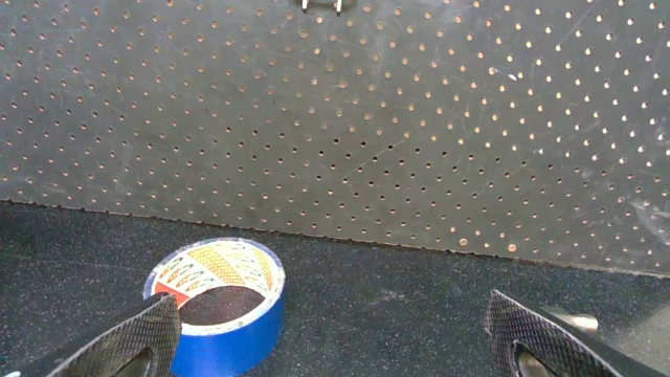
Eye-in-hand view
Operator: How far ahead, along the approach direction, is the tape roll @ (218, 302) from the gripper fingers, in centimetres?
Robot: about 12.8 cm
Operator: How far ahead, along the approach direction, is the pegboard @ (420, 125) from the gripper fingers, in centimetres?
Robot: about 23.7 cm
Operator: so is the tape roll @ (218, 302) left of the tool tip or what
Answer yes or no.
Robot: yes
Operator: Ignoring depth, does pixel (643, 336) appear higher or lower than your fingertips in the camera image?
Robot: lower
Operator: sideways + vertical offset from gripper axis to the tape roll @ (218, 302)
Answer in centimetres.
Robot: 9.6 cm left; 13.7 cm down
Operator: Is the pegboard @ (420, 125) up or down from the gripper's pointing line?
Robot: down
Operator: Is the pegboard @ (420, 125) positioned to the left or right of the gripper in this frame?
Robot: right
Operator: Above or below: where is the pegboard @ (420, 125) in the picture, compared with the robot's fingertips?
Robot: above
